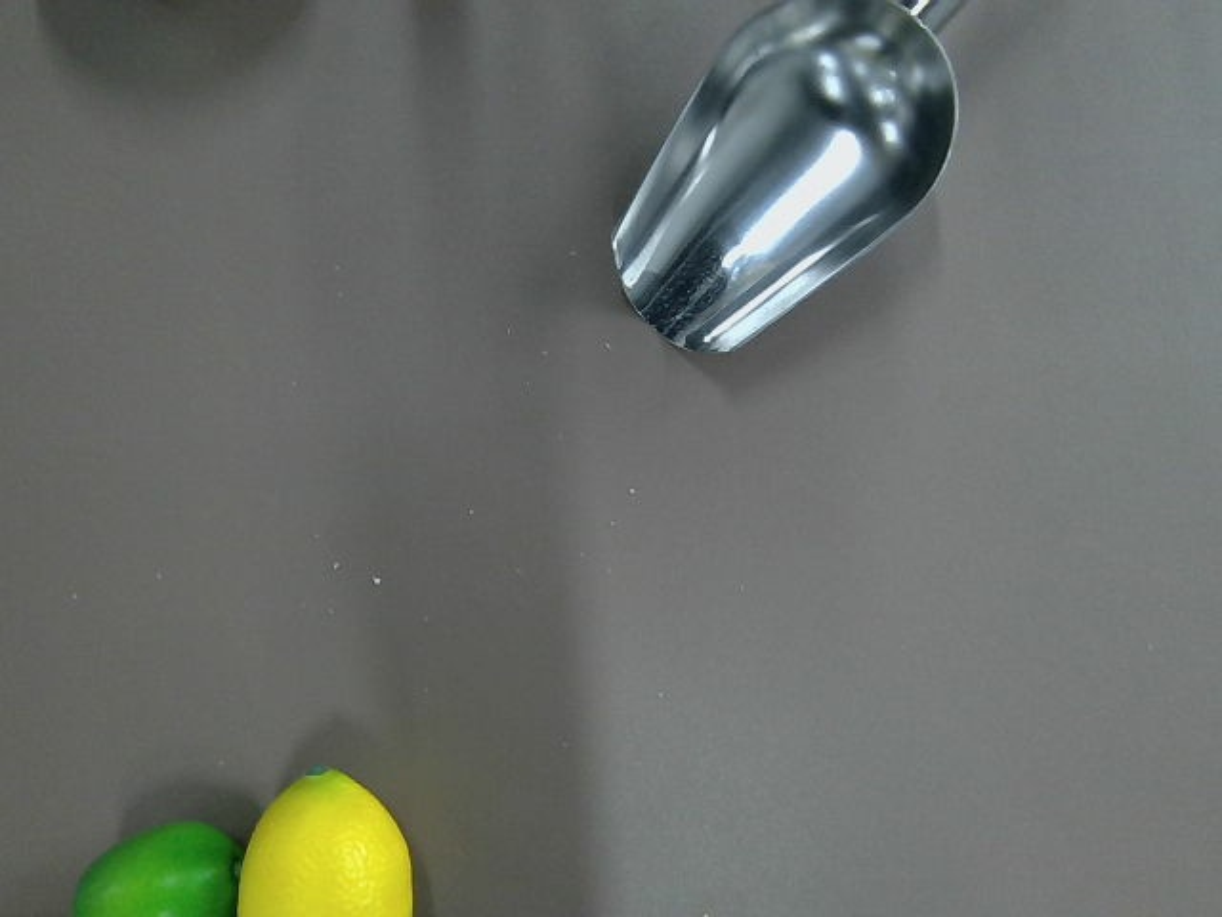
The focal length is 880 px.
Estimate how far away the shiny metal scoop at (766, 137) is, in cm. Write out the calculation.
Real size ≈ 9.4 cm
Endpoints: (697, 89), (894, 227)
Size in the image = √((894 − 697)² + (227 − 89)²) = 241 px
Depth = focal length × real size ÷ size in the image = 880 × 9.4 ÷ 241 = 34.3 cm
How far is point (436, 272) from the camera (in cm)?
38.8
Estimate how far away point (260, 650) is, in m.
0.390
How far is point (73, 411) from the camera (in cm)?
40.2
